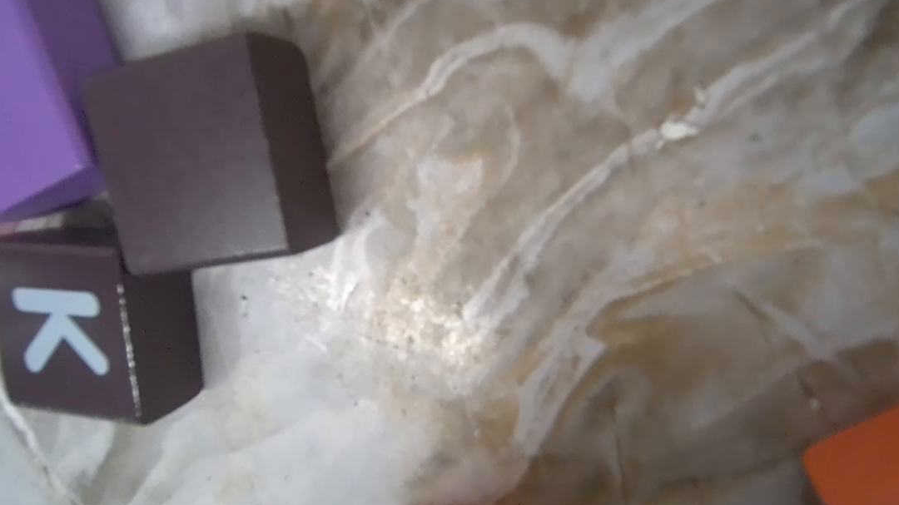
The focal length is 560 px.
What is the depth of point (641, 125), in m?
0.079
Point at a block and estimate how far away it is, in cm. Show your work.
Location: (206, 127)
Opposite edges: (106, 176), (320, 132)
Apparent span = sqrt((320 - 106)^2 + (176 - 132)^2) = 218 px
True span ≈ 3.2 cm
Depth = focal length * true span / apparent span = 560 * 3.2 / 218 = 8.2 cm
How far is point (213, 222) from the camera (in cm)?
8.1
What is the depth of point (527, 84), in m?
0.081
